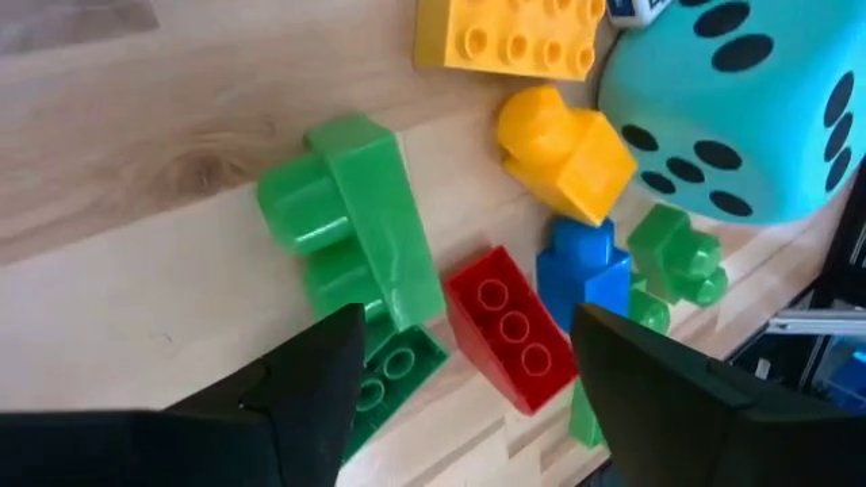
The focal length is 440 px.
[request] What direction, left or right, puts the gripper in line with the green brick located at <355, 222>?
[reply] Confirmed: left.
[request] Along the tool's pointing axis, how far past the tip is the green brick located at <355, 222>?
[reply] Approximately 1.9 centimeters.
